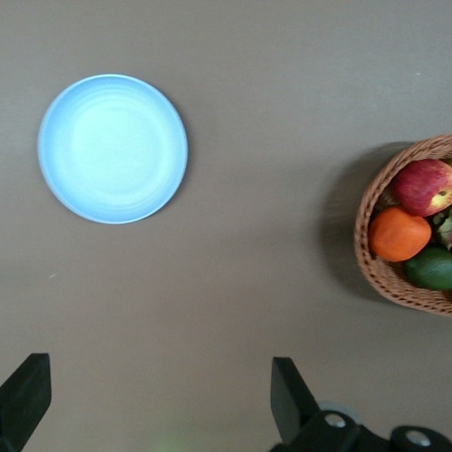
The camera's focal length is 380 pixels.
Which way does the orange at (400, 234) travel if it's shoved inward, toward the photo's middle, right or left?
left
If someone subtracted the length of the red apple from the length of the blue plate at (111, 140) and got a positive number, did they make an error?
no
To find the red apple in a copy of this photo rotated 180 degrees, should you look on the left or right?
left
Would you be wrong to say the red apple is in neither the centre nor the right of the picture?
yes
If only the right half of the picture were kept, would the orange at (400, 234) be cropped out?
no
